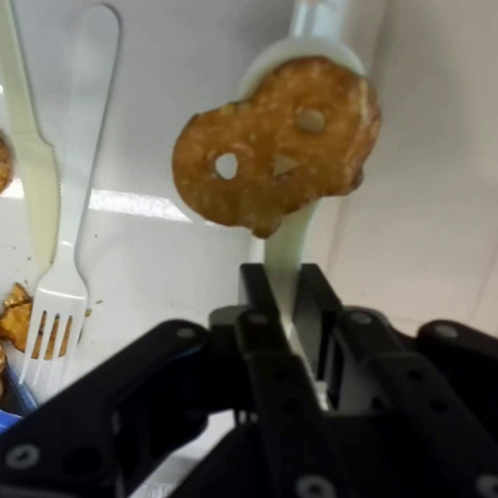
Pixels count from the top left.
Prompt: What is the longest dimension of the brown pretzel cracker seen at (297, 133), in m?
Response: About 0.061 m

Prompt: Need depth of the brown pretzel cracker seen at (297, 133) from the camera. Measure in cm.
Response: About 14.3 cm

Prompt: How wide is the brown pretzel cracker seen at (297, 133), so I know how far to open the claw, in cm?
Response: About 3.5 cm

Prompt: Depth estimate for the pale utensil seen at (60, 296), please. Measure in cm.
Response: About 25.8 cm

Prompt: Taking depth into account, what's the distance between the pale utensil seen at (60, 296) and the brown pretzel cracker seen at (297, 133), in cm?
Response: About 16.0 cm

